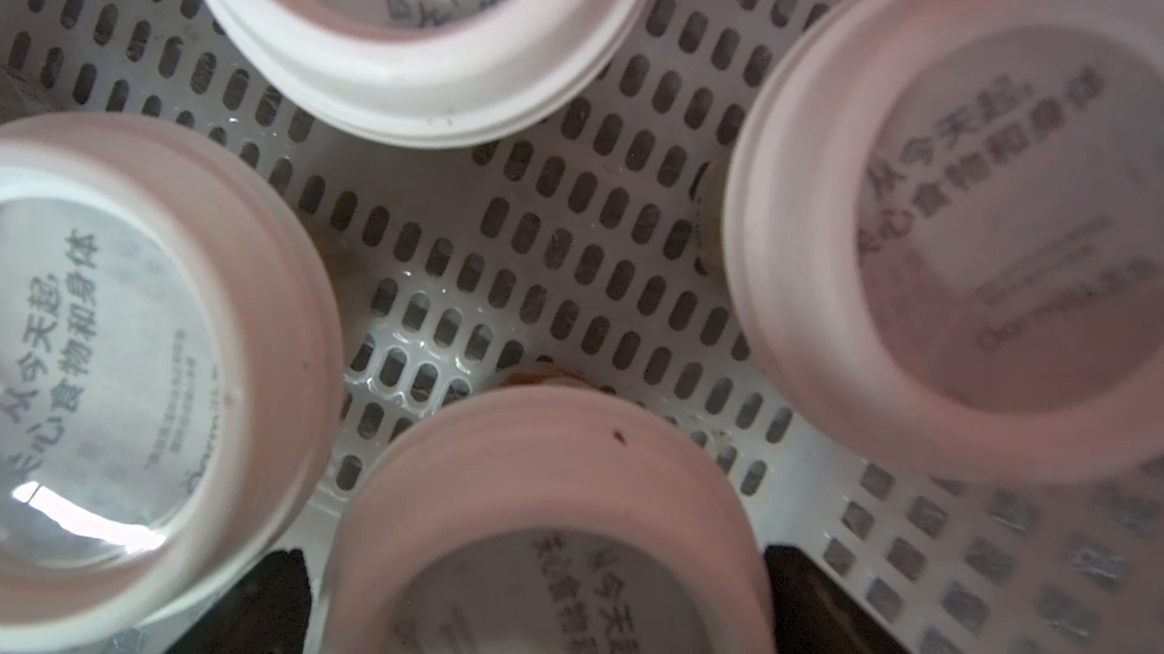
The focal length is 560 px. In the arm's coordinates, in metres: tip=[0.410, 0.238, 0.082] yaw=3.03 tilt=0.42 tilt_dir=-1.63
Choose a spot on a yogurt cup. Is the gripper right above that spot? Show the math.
Yogurt cup: at (558, 598)
Going straight down, the gripper lands at: (528, 584)
Error right in the image ≈ 0.004 m
Error up in the image ≈ 0.007 m (measured in the arm's xy plane; from this camera angle, the point appears below the landing spot)
Image right, in the arm's axes = (cos(yaw), sin(yaw)) = (cos(3.03), sin(3.03)) = (-0.994, 0.111)
Image up, in the arm's axes = (-sin(yaw), cos(yaw)) = (-0.111, -0.994)
Move = error right * image right + error up * image up = 0.004 * (-0.994, 0.111) + 0.007 * (-0.111, -0.994) = (-0.005, -0.007) m
New position = tip + move = (0.410, 0.238) + (-0.005, -0.007) = (0.405, 0.231) m
Distance to move = sqrt((-0.005)^2 + (-0.007)^2) = 0.009 m
Lined up (within 0.02 m)? 0.009 < 0.02, so yes
